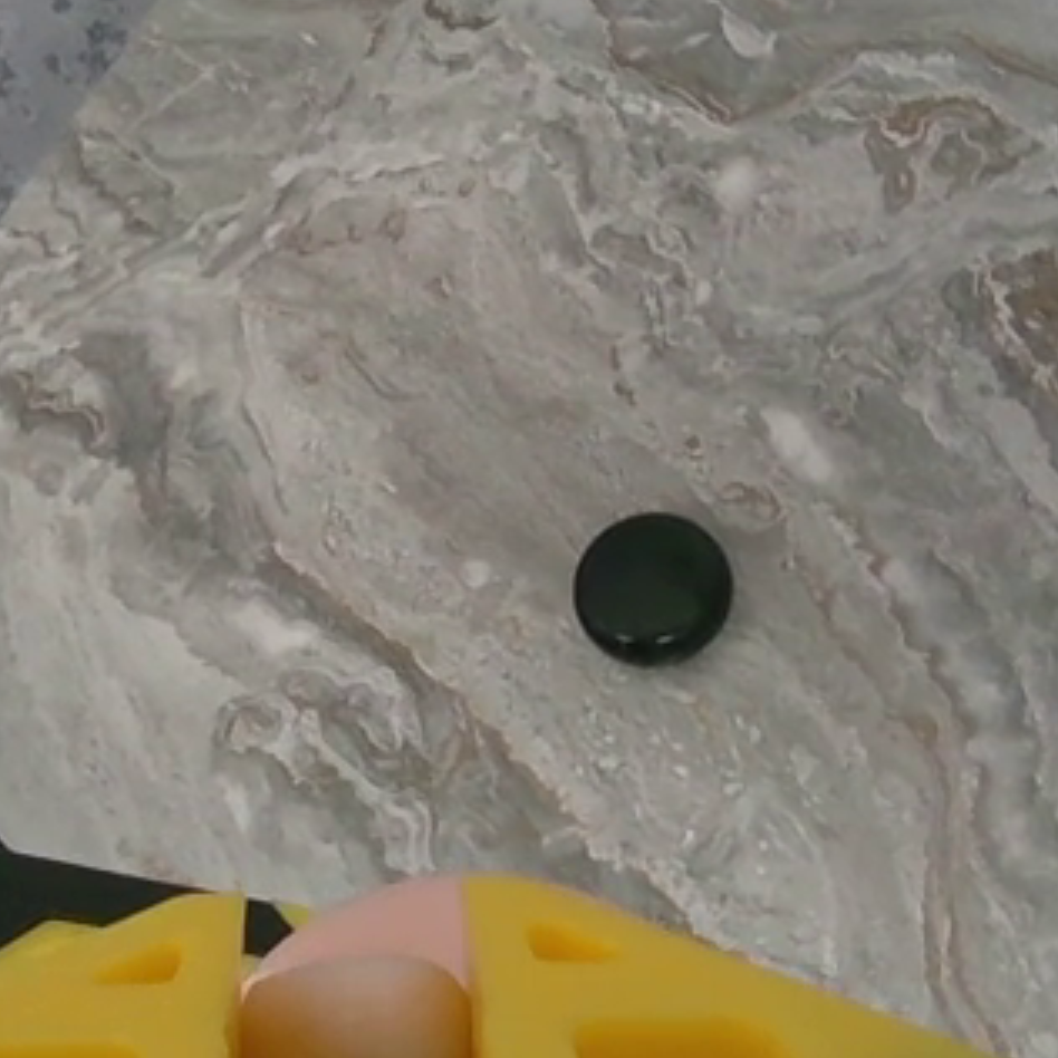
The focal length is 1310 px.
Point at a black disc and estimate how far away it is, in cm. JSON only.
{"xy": [651, 580], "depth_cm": 40.0}
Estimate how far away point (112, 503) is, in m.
0.547
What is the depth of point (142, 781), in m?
0.476
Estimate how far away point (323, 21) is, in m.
0.626
